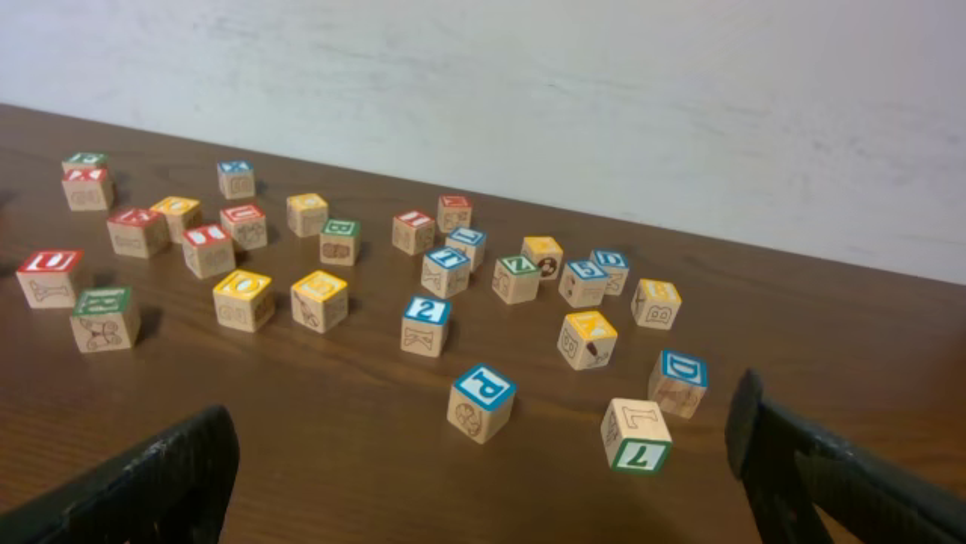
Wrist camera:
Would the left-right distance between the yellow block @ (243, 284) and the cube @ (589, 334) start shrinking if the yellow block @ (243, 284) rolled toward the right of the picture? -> Yes.
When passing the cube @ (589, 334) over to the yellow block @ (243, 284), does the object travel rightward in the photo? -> No.
